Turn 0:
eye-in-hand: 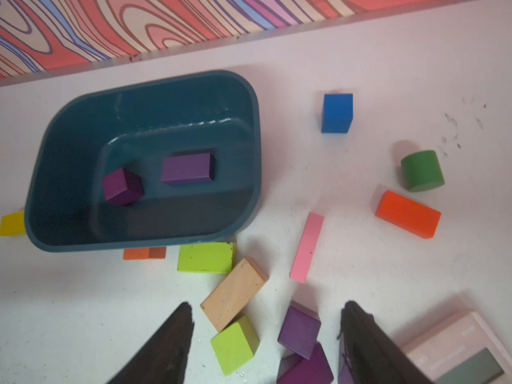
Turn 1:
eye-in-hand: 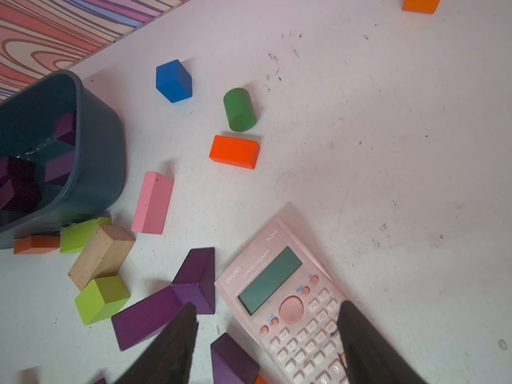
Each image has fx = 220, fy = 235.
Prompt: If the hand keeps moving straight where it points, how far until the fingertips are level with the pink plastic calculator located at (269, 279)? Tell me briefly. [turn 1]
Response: About 73 mm, forward only.

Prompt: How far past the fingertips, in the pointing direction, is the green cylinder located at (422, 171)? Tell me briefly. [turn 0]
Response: The green cylinder located at (422, 171): 130 mm.

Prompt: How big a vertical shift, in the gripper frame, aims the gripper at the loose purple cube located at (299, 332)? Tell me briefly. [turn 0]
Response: Roughly 97 mm down.

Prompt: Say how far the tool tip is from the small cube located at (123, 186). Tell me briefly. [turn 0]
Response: 235 mm away.

